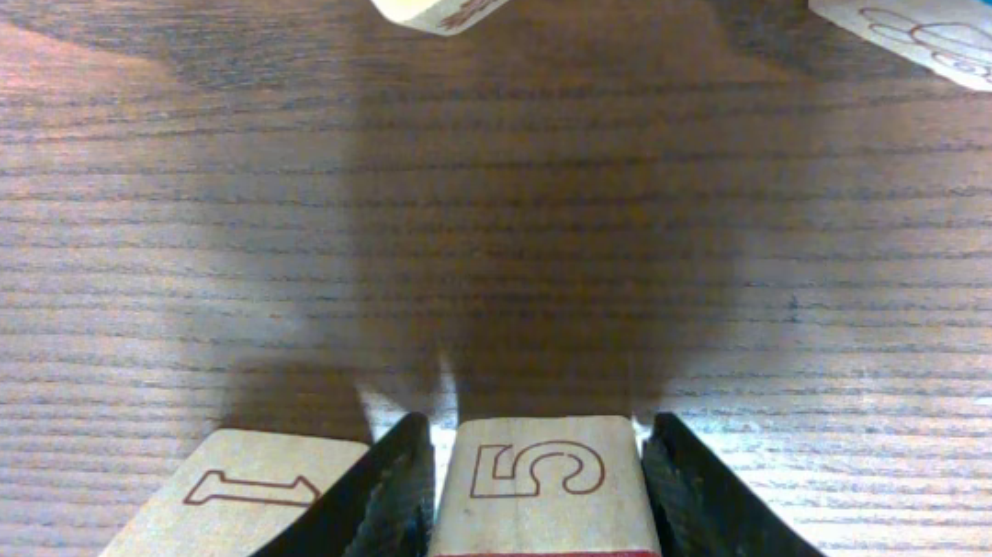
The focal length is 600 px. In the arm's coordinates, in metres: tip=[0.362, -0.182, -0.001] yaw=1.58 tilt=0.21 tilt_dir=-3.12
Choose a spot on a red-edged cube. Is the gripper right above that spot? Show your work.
Red-edged cube: at (539, 477)
Where the gripper would land: (527, 449)
Offset right in the picture ≈ 0.002 m
Offset up in the picture ≈ 0.006 m, after correcting for the viewing angle (in raw pixels, the point is below the landing spot)
Picture right, in the arm's axes = (cos(yaw), sin(yaw)) = (cos(1.58), sin(1.58)) = (-0.009, 1.000)
Picture up, in the arm's axes = (-sin(yaw), cos(yaw)) = (-1.000, -0.009)
Move = offset right × picture right + offset up × picture up = 0.002 × (-0.009, 1.000) + 0.006 × (-1.000, -0.009) = (-0.006, 0.002) m
Target = tip + move = (0.362, -0.182) + (-0.006, 0.002) = (0.356, -0.180) m
Distance to move = √((-0.006)² + 0.002²) = 0.006 m
Lined up (within 0.02 m)? 0.006 < 0.02, so yes
